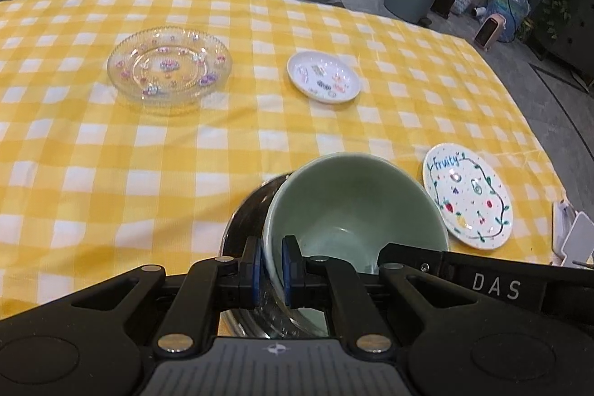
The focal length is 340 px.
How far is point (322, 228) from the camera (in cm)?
18.5
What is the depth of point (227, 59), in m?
0.402
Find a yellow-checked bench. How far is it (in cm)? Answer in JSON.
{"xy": [47, 156], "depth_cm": 27.7}
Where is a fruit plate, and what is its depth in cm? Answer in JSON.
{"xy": [467, 196], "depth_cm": 35.8}
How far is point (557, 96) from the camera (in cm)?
173.4
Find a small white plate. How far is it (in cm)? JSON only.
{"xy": [323, 78], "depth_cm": 42.7}
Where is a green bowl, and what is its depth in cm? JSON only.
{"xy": [353, 210], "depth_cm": 18.6}
